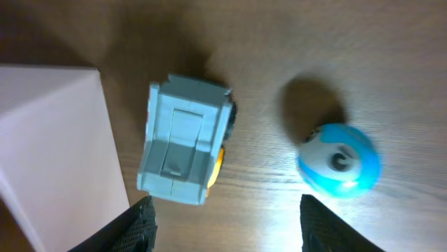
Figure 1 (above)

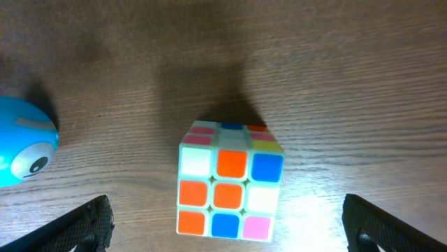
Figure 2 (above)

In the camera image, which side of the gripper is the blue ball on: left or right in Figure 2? left
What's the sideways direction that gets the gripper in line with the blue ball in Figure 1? right
